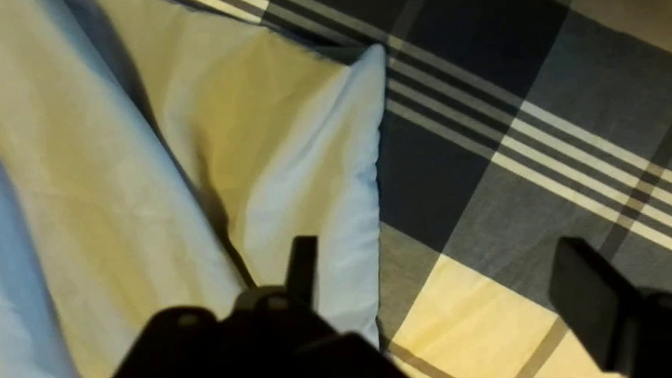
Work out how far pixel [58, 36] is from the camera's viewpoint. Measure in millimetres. ~311mm.
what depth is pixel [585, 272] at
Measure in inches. ~5.5in.
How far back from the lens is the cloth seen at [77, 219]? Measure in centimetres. ~35.5cm.
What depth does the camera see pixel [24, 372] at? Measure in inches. ~14.2in.
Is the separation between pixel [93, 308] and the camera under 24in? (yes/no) Yes.
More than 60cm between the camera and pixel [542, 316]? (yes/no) No.
